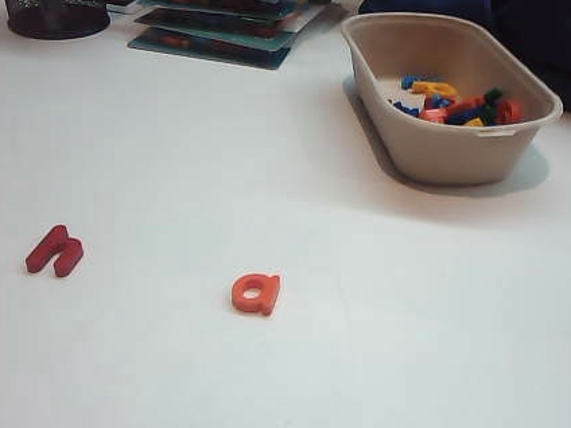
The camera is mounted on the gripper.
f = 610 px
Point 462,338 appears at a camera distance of 0.27 m.
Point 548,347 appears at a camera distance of 0.27 m.
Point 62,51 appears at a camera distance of 0.52 m.
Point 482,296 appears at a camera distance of 0.30 m.
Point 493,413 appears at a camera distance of 0.24 m.
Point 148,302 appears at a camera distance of 0.29 m.
